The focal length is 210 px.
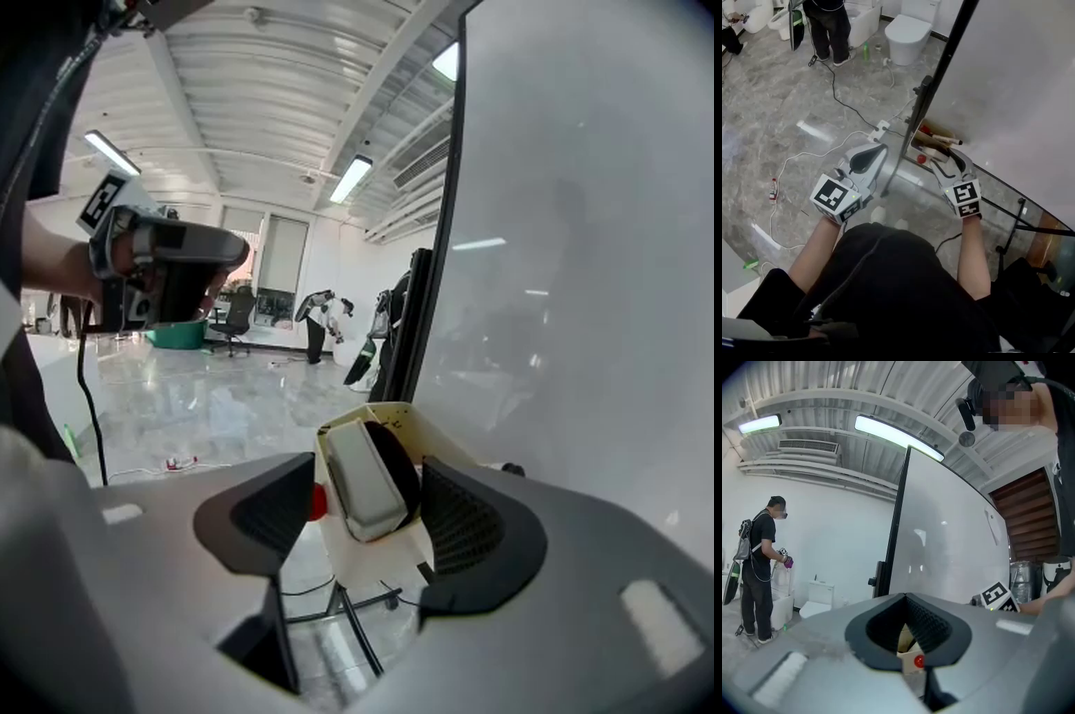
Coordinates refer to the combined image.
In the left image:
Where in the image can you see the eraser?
(362, 488)

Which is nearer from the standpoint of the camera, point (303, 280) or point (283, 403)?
point (283, 403)

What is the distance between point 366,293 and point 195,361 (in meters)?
3.48

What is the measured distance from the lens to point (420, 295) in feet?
0.73

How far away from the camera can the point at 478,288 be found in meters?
0.16

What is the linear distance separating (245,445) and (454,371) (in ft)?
6.14

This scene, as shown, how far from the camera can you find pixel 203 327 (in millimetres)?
3603

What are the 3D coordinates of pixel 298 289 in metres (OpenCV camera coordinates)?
(-1.166, -1.348, 4.030)

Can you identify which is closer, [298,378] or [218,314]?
[298,378]

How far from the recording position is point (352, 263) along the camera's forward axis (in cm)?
414.2

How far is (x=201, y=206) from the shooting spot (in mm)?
2896

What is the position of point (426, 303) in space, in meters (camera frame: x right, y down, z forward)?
(0.076, -0.058, 0.216)

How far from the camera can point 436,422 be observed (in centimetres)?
19.8

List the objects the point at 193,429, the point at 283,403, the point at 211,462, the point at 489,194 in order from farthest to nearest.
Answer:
the point at 283,403
the point at 193,429
the point at 211,462
the point at 489,194

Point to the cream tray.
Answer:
(378,559)

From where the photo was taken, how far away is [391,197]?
2733 millimetres

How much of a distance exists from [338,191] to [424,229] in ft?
4.64

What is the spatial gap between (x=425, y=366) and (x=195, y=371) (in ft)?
11.60

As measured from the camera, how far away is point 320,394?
2.62 meters
